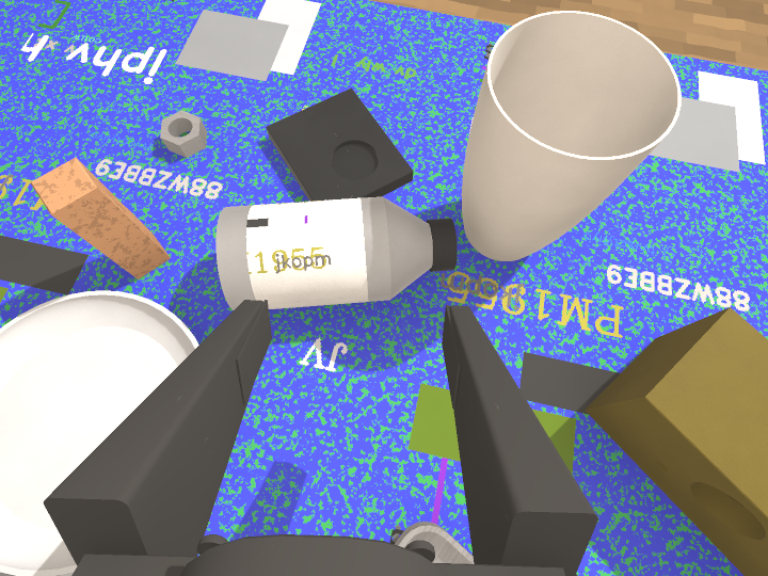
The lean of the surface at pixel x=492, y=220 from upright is 6°.
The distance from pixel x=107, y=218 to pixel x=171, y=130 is 0.11 m.
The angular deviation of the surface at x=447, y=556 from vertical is 90°.
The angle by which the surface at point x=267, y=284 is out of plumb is 37°.
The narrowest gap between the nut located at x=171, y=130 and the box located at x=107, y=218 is 0.06 m.
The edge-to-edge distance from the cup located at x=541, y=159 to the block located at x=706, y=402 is 0.08 m.
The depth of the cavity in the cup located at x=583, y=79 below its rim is 0.12 m.
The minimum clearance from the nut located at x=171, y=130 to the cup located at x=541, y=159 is 0.18 m.
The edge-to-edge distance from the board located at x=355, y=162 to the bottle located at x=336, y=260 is 0.01 m.
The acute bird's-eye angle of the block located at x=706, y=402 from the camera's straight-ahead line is 43°.
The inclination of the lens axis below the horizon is 69°.
